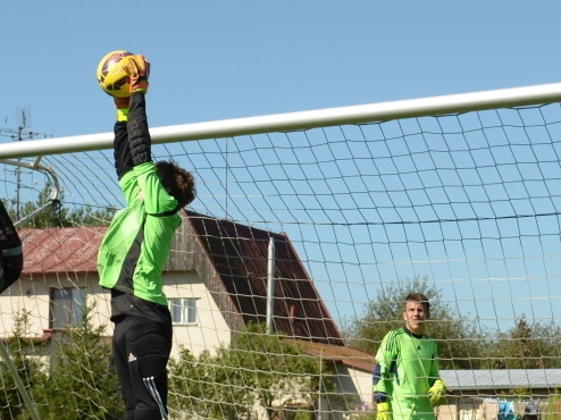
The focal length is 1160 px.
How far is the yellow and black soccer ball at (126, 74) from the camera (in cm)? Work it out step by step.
Opposite edges: (95, 73), (149, 73)
Real size ≈ 28.3 cm
Size in pixels = 149 − 95 = 54 px
Distance from the camera = focal length × real size / size in pixels = 1160 × 28.3 / 54 = 607.9 cm
